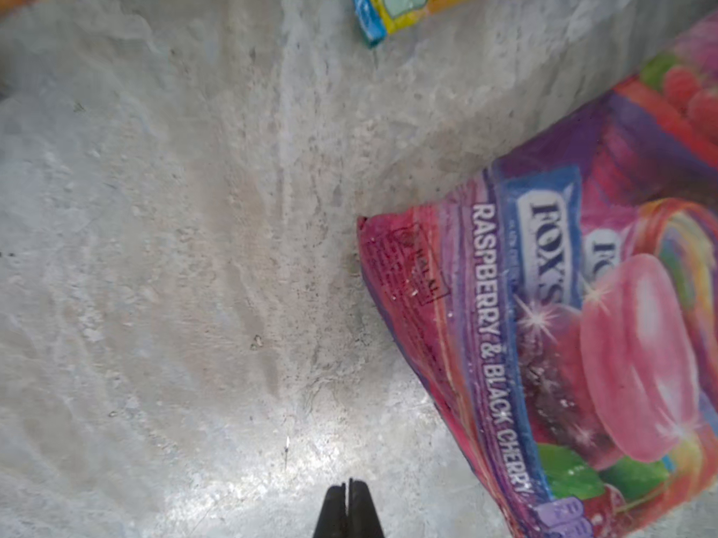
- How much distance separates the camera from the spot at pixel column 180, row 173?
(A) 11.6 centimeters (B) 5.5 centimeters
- A
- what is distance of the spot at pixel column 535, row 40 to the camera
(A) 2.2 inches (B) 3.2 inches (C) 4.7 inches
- C
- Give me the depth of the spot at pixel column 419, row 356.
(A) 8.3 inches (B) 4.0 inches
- B
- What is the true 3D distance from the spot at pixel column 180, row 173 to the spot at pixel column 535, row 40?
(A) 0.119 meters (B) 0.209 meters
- A
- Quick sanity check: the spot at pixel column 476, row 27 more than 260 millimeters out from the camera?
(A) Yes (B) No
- B
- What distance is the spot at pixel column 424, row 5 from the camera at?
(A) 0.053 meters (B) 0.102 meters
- B
